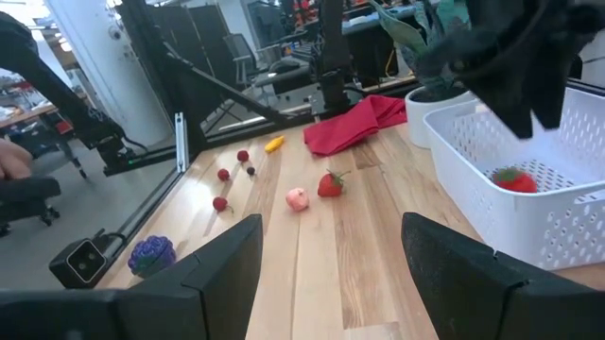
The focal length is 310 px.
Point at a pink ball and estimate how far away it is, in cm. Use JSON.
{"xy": [297, 197], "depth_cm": 41.2}
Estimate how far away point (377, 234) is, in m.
0.338
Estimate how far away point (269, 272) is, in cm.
33.3
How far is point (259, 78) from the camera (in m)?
1.117
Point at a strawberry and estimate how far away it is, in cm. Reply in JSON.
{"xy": [331, 183], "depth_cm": 42.3}
